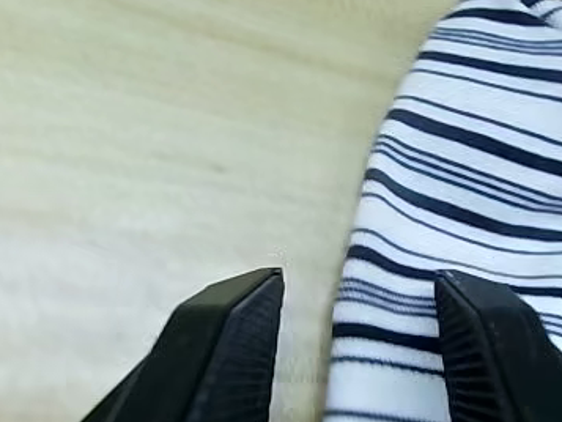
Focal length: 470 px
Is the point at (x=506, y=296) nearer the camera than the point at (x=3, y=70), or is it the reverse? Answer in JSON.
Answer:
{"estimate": "point at (x=506, y=296)"}
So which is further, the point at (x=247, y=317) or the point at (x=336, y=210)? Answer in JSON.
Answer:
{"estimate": "point at (x=336, y=210)"}
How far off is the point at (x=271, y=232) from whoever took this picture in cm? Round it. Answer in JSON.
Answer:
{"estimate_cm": 11}
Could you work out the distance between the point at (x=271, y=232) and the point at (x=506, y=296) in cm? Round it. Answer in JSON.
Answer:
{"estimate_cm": 5}
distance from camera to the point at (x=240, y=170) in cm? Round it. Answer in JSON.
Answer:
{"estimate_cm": 11}
